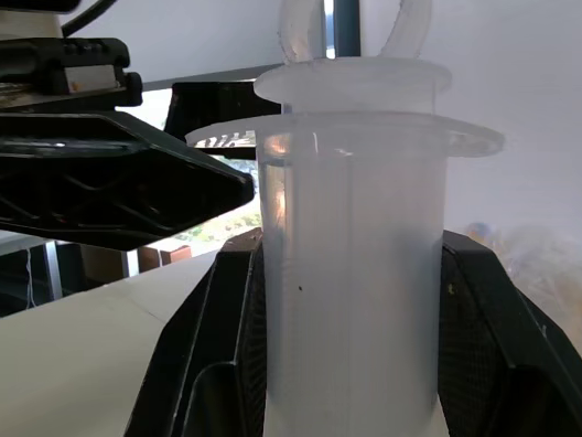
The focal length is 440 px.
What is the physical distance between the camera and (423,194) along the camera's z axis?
7.7cm

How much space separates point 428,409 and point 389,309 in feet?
0.074

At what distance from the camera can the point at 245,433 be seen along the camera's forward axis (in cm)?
6.5

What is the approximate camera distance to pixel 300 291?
0.078m

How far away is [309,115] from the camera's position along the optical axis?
7.1 centimetres

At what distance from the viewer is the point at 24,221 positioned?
0.301 feet

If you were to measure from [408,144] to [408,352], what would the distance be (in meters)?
0.037

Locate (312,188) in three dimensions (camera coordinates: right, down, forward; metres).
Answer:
(0.004, -0.005, 0.075)

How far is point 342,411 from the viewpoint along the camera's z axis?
0.080 meters

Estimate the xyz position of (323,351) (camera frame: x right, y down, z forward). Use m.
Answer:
(0.006, 0.024, 0.078)

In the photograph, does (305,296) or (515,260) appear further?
(515,260)

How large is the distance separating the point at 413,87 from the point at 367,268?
0.103 ft

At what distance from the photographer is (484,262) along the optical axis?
0.076 meters

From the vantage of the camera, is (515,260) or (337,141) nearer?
(337,141)

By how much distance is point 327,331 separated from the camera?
0.077 metres

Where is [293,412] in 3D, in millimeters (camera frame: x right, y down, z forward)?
(1, 37, 83)

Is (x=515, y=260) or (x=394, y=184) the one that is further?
(x=515, y=260)

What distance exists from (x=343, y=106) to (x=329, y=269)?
0.028 metres

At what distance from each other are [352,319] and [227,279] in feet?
0.076

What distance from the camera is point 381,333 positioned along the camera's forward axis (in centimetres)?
7.7
